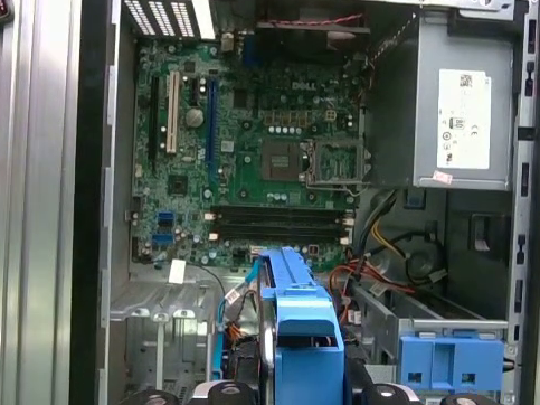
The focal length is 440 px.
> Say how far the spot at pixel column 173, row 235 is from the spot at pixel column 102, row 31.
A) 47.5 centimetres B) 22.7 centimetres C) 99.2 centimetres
B
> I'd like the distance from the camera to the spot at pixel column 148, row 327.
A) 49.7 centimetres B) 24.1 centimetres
A
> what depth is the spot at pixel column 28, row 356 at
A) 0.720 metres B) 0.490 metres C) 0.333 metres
B
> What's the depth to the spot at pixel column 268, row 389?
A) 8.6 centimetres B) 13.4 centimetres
B
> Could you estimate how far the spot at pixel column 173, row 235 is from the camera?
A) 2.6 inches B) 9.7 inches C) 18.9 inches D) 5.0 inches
C
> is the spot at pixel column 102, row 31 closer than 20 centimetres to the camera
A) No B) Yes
A
